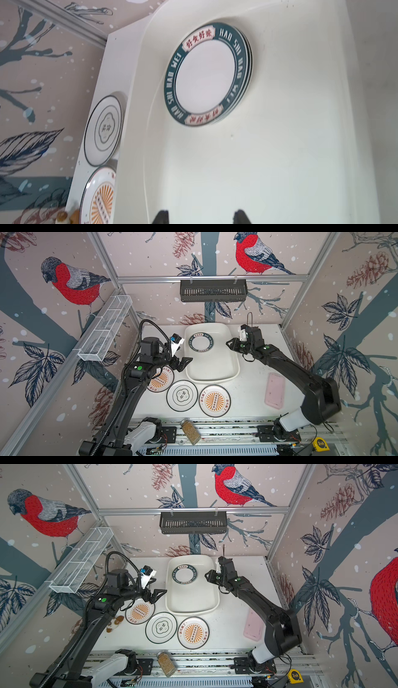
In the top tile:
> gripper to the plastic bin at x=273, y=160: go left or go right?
Right
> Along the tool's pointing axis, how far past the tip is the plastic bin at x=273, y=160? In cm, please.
Approx. 15.2 centimeters
